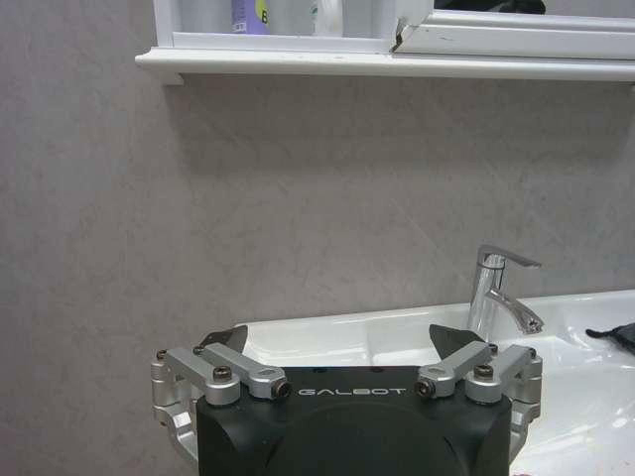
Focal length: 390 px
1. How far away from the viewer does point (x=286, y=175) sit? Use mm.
592
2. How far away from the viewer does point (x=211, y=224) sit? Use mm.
591
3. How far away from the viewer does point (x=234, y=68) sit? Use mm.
446
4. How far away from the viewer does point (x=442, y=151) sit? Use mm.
626
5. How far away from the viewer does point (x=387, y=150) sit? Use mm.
610
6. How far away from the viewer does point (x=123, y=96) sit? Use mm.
529
